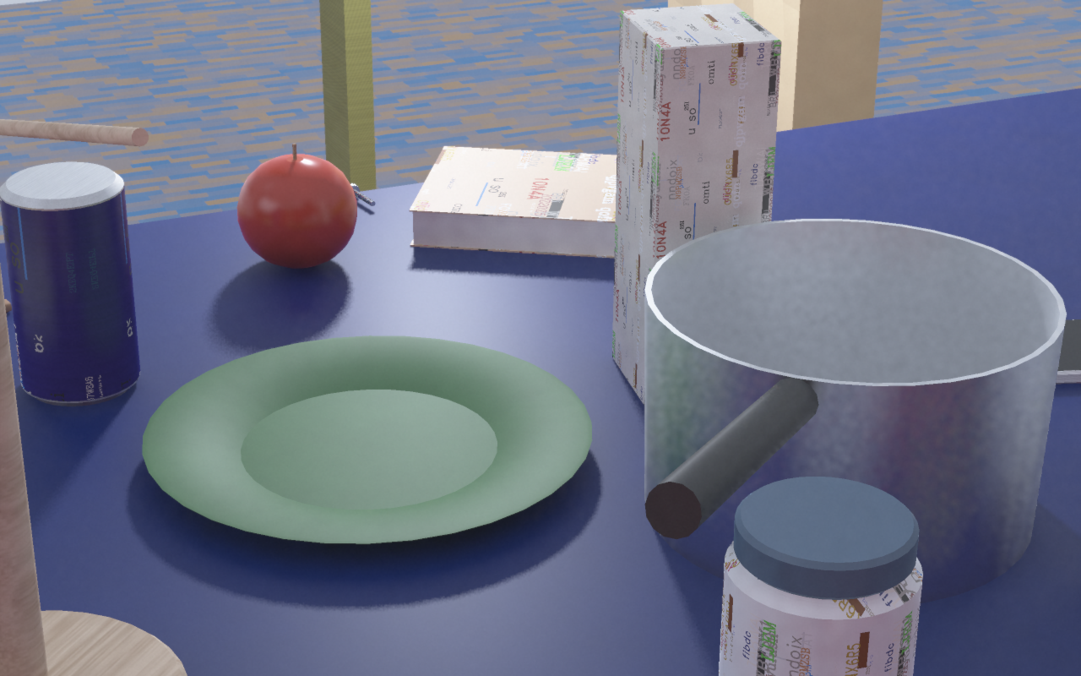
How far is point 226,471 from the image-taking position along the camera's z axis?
1.017 m

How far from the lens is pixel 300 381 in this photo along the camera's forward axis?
111.1cm

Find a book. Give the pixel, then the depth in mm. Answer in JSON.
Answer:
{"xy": [518, 202], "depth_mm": 1318}

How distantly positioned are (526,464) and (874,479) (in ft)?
0.670

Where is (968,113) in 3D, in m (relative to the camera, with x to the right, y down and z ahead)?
(0.338, -0.177, 1.573)

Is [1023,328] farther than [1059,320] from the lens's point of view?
Yes

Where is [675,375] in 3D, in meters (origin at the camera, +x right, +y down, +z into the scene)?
(0.063, 0.017, 0.925)

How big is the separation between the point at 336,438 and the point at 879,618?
43.2cm

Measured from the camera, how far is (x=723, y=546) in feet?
3.060

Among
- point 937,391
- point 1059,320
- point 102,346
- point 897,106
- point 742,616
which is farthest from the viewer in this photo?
point 897,106

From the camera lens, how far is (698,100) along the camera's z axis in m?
1.026

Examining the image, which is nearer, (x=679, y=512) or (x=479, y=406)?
(x=679, y=512)

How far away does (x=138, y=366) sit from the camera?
112.3 cm

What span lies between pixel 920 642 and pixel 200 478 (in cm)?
36.5

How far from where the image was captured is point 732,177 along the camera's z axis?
1.049 metres

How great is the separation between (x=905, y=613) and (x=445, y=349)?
0.482m

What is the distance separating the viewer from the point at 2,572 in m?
0.785

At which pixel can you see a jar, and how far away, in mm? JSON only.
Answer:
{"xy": [821, 582], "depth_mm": 688}

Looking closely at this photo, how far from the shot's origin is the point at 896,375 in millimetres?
1071
